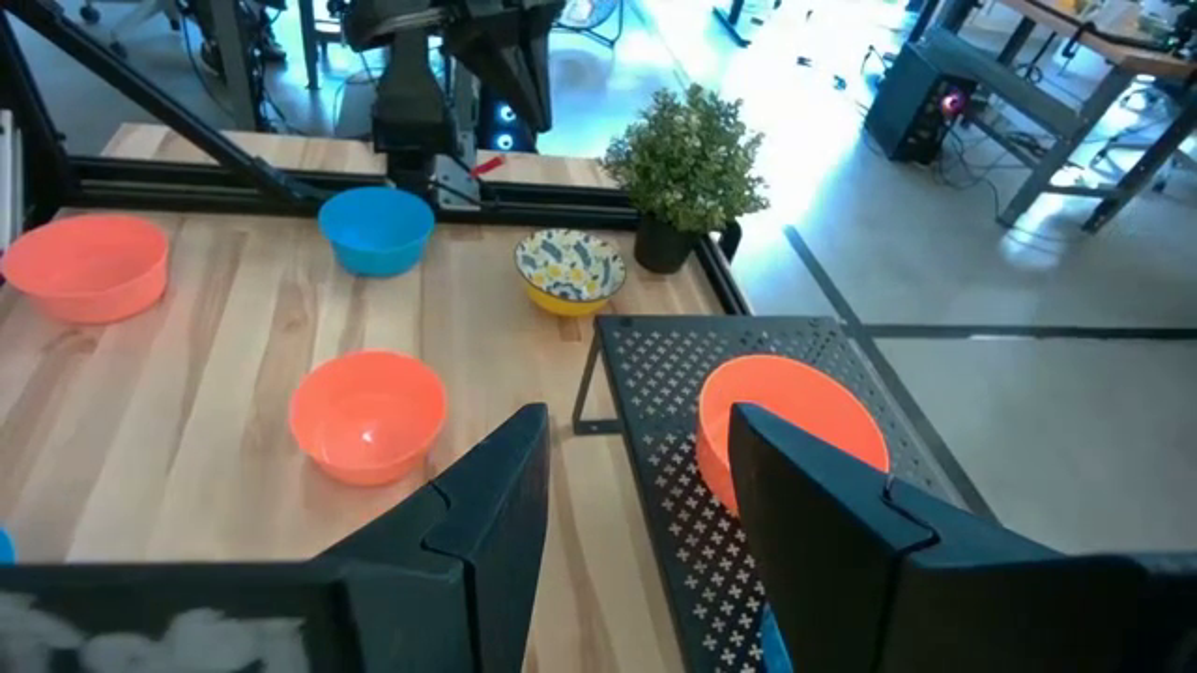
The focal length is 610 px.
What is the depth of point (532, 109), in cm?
39.1
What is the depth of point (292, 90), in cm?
267.2
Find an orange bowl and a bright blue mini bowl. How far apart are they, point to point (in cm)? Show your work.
Orange bowl: pixel (85, 262), depth ≈ 57.2 cm
Bright blue mini bowl: pixel (376, 217), depth ≈ 69.5 cm
Offset across the image ≈ 24.4 cm
Depth offset = 69.5 - 57.2 = 12.3 cm
Straight-line distance = √(offset across the image² + depth offset²) = √(24.4² + 12.3²) = 27.3 cm
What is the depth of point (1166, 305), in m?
2.857
